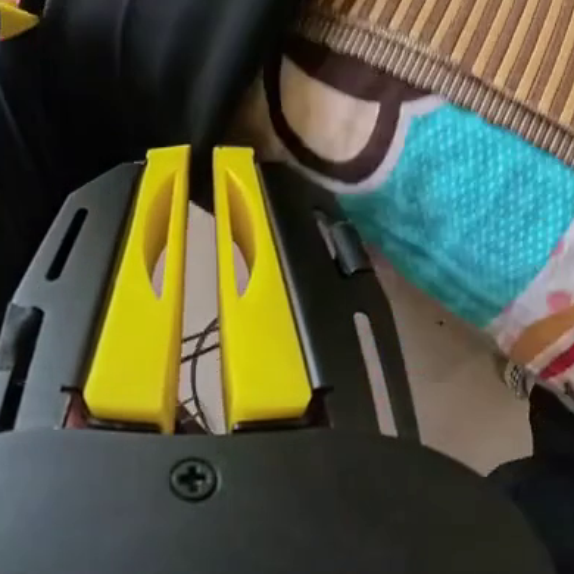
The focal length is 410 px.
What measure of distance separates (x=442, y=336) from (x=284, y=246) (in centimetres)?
67.9

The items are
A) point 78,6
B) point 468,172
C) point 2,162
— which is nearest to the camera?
point 468,172

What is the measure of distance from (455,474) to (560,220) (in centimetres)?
8.7

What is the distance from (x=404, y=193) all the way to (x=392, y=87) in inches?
1.38

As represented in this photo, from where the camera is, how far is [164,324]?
0.073 metres

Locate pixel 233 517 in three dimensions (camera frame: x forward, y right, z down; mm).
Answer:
(50, -5, 30)

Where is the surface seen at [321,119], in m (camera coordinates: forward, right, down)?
(0.139, 0.014, -0.058)

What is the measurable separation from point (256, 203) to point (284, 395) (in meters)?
0.047

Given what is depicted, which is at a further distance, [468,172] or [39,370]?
[468,172]

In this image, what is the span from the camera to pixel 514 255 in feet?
0.401

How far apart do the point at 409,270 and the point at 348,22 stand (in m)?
0.094

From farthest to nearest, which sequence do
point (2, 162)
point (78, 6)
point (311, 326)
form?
point (2, 162) → point (78, 6) → point (311, 326)

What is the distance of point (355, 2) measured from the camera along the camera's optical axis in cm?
12.1

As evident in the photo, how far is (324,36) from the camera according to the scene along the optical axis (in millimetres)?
128

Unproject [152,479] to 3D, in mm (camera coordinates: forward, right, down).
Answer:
(51, -16, 26)

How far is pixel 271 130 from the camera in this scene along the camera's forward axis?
152 mm

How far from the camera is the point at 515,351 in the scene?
0.146m

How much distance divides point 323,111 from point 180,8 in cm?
7.3

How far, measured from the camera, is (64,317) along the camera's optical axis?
70 mm

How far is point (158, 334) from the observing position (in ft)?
0.236

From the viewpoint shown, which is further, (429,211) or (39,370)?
(429,211)

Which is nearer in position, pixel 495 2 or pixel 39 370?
pixel 39 370

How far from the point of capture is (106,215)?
8.6cm
